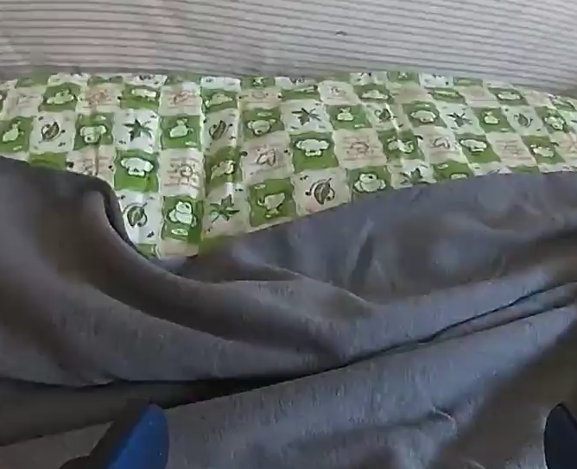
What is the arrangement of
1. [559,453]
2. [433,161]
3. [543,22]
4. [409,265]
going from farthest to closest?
[543,22], [433,161], [409,265], [559,453]

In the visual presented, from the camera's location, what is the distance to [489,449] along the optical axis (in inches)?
9.44

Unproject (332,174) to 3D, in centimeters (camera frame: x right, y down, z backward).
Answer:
(3.4, -4.8, -42.1)

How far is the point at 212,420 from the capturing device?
239 millimetres

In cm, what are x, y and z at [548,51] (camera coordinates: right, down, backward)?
(32.4, -23.9, -59.4)

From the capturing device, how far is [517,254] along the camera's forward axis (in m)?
0.352

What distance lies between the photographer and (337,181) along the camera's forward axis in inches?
16.32

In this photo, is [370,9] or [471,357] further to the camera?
[370,9]

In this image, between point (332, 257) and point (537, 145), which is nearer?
point (332, 257)

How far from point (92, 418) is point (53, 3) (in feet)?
1.356

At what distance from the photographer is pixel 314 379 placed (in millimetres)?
255

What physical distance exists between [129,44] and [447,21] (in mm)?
352

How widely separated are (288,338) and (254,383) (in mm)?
30

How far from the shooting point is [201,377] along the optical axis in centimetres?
26.0

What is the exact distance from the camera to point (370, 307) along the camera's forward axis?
285mm

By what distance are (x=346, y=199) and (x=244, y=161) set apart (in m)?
0.092

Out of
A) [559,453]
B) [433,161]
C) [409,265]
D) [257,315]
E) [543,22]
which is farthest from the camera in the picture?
[543,22]

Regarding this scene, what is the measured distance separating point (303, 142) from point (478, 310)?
0.707ft

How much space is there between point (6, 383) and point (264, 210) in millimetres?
221

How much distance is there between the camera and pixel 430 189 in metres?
0.395

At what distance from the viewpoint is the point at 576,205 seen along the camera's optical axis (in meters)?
0.398

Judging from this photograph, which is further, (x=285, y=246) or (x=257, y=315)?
(x=285, y=246)

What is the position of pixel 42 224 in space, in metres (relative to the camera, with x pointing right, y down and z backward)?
(-0.162, -0.007, -0.324)
